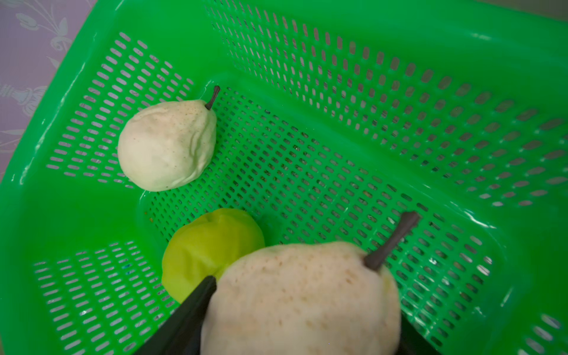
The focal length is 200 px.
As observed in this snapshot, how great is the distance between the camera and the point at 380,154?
15.4 cm

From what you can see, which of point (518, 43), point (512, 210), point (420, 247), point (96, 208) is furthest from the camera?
point (96, 208)

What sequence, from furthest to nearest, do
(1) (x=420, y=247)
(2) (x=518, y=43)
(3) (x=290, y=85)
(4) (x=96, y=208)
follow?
(4) (x=96, y=208) > (3) (x=290, y=85) > (1) (x=420, y=247) > (2) (x=518, y=43)

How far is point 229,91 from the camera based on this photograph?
0.22 metres

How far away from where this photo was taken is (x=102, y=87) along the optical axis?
0.568 ft

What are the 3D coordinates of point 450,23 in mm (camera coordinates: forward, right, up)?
(71, 60, 50)

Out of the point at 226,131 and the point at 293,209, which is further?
the point at 226,131

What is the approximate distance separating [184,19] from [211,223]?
0.537 ft

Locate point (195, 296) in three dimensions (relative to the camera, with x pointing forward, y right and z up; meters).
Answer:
(0.077, -0.034, -0.044)

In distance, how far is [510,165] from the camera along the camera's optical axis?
9.4cm

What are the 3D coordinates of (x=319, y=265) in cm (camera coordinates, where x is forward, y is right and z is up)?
(6.5, 1.2, -2.8)

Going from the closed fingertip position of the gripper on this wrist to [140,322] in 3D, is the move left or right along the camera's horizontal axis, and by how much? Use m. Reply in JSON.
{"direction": "left", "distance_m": 0.112}

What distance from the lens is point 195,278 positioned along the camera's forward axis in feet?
0.38

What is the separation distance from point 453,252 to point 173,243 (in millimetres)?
185

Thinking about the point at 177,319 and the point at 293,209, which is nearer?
the point at 177,319

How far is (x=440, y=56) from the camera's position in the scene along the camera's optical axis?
3.05 inches

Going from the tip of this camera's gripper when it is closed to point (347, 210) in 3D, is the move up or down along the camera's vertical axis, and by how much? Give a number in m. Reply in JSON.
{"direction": "up", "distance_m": 0.024}

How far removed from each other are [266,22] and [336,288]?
0.14 metres

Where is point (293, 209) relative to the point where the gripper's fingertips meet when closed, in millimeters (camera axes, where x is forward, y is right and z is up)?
(80, 7, 22)

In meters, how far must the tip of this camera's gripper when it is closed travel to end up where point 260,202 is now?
0.10

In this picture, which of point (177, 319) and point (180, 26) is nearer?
point (177, 319)

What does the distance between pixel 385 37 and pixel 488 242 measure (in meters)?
0.14

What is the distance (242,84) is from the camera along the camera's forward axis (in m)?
0.21

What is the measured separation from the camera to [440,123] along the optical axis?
0.331ft

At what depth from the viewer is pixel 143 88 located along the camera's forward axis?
0.19 m

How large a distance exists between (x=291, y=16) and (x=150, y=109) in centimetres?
12.7

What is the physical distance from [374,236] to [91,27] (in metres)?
0.27
